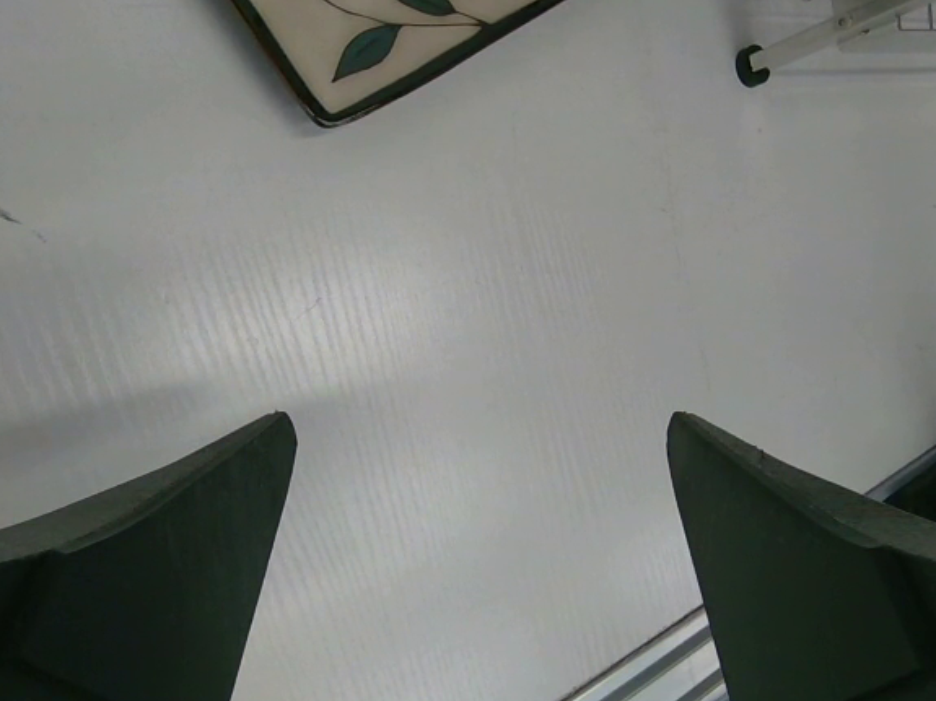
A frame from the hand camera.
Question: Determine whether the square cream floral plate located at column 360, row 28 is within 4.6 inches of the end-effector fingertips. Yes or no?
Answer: No

